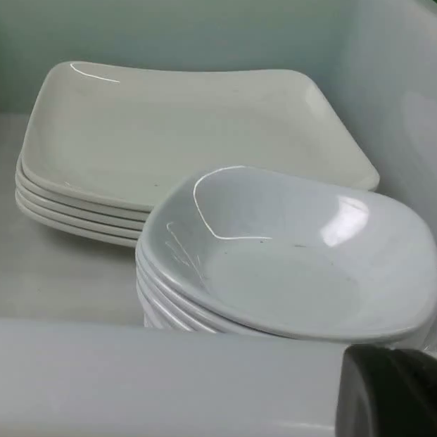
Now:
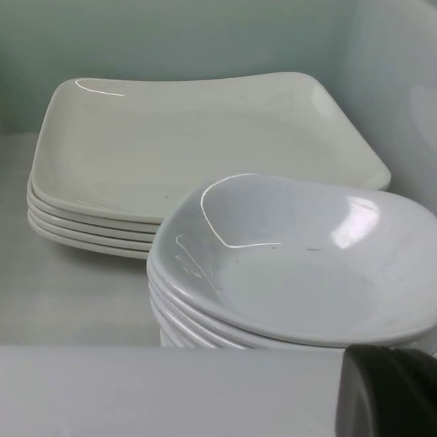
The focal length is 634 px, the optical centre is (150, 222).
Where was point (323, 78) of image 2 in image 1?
[318, 78]
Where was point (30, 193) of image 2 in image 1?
[19, 173]
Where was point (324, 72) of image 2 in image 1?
[319, 72]
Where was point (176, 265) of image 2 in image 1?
[165, 252]
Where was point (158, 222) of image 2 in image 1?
[147, 209]
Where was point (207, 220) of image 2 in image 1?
[198, 210]
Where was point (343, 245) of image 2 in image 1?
[330, 243]
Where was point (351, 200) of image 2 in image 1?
[341, 200]
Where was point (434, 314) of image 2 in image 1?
[418, 316]
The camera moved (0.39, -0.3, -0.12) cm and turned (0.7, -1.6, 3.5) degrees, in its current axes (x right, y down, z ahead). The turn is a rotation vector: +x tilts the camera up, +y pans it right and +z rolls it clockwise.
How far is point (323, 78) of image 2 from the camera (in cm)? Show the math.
In image 1: (318, 78)
Lens distortion: small
Without the rotation = (318, 78) rotated by (-0.7, 1.6, -3.5) degrees = (328, 74)
Shift in x = 328 - 323 = 5 px, too small to triangulate
Depth ~ 58.0 cm
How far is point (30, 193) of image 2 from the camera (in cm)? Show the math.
In image 1: (19, 173)
Lens distortion: small
Without the rotation = (19, 173) rotated by (-0.7, 1.6, -3.5) degrees = (35, 189)
Shift in x = 35 - 30 = 5 px, too small to triangulate
Depth ~ 41.7 cm
